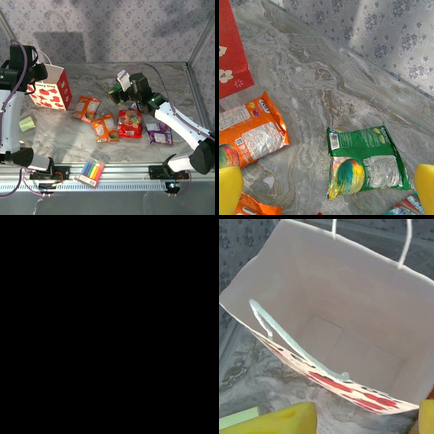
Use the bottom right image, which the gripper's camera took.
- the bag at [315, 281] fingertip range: 29 cm
